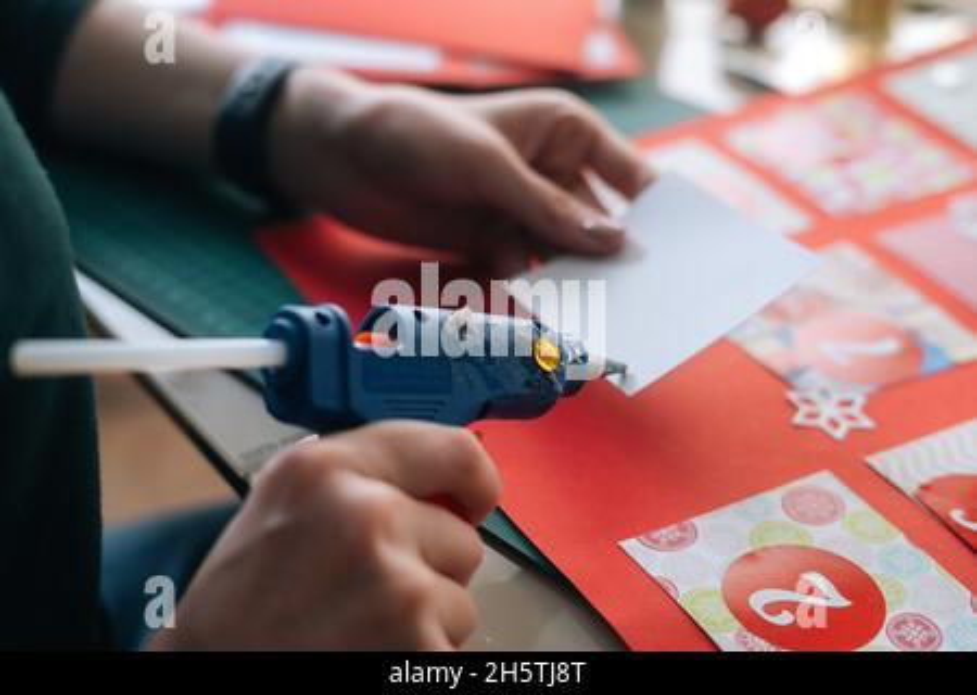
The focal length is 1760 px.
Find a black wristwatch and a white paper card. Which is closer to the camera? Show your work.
Black wristwatch: pixel (250, 127), depth ≈ 72.2 cm
White paper card: pixel (669, 281), depth ≈ 64.4 cm
Depths: 64.4 < 72.2
Closer to the camera: white paper card
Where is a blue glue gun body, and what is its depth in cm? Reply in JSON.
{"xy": [415, 368], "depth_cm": 53.1}
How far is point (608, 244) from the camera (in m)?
0.660
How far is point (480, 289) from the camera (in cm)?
68.1
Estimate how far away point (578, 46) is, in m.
0.843
